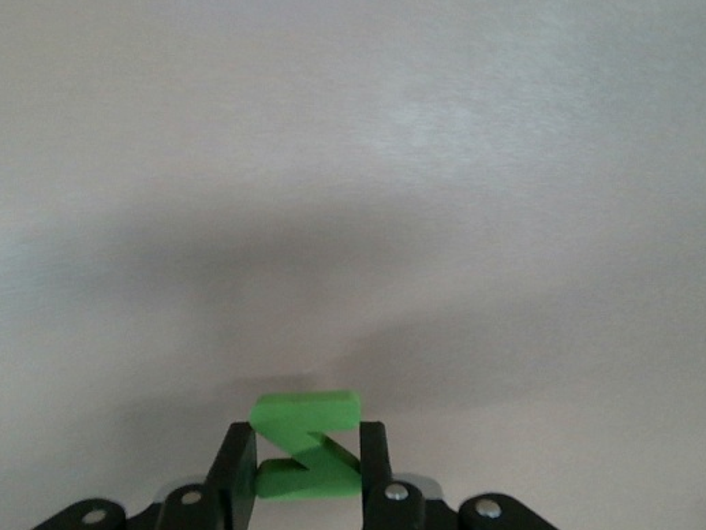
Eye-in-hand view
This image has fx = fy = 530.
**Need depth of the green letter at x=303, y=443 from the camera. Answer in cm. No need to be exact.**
15

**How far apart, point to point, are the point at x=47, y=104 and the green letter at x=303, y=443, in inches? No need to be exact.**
5

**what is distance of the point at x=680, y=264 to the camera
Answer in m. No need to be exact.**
0.18

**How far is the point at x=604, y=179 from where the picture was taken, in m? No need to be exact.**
0.18

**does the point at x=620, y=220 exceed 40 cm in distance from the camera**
no

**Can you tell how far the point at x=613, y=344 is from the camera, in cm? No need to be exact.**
19

